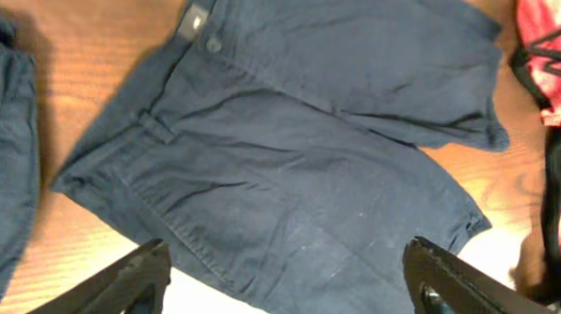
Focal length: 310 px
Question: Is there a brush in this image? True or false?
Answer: False

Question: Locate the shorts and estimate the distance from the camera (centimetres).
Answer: (295, 146), 38.4 centimeters

